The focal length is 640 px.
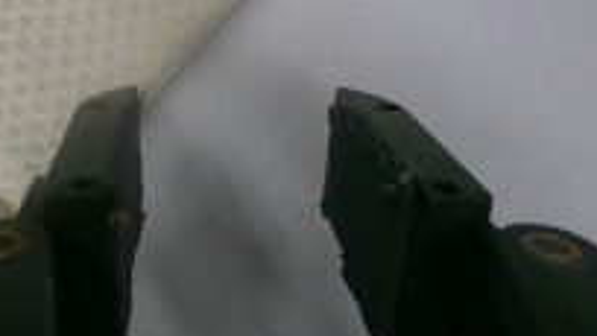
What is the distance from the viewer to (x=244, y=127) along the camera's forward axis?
131 millimetres

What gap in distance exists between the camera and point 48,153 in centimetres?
10.5

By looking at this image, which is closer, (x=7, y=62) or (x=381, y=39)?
(x=7, y=62)

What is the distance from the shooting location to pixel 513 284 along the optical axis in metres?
0.072

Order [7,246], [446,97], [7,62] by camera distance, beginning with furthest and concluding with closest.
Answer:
[446,97], [7,62], [7,246]

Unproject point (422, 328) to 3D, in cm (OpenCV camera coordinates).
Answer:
(1.4, 1.9, 8.3)

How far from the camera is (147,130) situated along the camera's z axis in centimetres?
12.6

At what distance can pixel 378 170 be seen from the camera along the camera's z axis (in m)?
0.086

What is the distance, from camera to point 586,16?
15.9 centimetres

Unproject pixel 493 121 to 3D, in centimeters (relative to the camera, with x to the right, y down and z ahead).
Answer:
(4.0, -1.0, 14.5)

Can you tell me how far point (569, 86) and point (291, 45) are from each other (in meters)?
0.062

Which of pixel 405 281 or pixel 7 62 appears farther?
pixel 7 62

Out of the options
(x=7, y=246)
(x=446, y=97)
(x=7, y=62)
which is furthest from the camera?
(x=446, y=97)

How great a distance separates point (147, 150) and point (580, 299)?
81 mm

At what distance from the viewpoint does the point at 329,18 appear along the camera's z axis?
14.3 cm

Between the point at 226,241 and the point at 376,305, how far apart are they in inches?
1.72

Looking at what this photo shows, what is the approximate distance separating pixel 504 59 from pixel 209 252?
3.10 inches

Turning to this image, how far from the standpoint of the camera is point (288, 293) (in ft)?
0.409

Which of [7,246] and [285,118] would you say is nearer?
[7,246]

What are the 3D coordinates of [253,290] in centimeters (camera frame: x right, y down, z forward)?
(-0.9, 2.3, 12.3)

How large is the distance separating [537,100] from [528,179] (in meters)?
0.018

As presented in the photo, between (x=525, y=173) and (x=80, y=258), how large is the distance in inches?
4.03

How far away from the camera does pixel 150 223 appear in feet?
0.398
